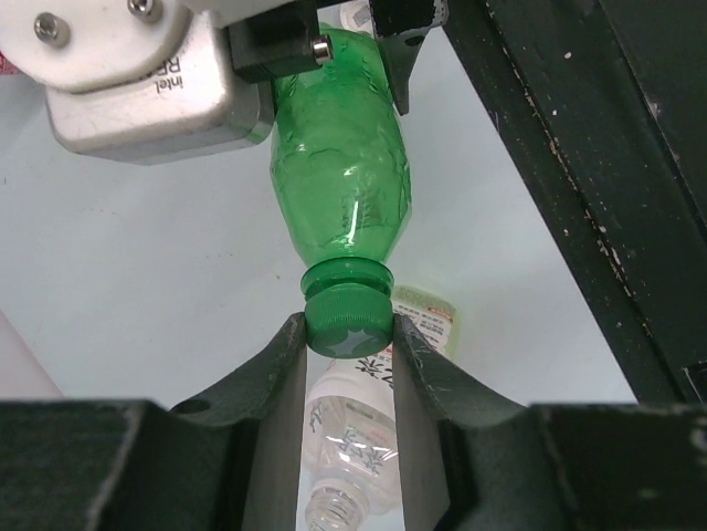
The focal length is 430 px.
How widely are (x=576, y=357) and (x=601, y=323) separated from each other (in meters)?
0.036

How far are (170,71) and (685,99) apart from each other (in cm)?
33.4

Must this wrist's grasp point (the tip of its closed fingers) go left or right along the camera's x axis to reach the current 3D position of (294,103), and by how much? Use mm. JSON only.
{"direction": "left", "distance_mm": 24}

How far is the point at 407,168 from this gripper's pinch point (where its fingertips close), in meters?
0.069

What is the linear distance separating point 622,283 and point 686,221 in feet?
0.219

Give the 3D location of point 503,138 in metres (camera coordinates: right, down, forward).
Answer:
(0.115, -0.103, 0.340)

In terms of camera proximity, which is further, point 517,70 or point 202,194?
point 202,194

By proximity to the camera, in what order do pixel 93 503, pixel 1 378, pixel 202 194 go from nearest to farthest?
pixel 93 503 < pixel 202 194 < pixel 1 378

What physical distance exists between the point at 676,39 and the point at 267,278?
0.380 metres

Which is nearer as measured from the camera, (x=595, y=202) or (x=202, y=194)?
(x=595, y=202)

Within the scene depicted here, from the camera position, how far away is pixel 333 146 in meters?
0.165

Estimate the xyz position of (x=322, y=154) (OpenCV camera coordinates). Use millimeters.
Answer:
(-14, -44, 166)

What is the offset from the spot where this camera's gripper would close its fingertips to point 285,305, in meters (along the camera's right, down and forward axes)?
(-0.073, 0.021, 0.303)

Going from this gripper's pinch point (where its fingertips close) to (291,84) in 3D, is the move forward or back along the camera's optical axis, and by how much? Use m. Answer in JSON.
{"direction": "forward", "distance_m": 0.032}

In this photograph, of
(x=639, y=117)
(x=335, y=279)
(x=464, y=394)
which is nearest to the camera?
(x=464, y=394)

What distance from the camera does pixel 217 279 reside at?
47.2 cm

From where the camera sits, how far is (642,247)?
1.064 ft

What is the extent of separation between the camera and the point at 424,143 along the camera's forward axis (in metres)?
0.354

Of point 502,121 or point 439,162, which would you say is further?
point 439,162

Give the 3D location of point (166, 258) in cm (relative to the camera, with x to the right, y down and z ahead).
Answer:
(-21.6, -1.2, 48.5)

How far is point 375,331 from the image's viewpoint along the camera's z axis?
5.33 inches

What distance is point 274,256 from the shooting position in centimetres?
43.7

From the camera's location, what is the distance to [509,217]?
35.2 centimetres

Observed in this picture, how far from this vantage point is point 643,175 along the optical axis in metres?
0.309

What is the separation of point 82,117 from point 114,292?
51.4 centimetres

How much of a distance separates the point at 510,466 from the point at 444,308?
0.349m

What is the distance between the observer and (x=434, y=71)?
1.095ft
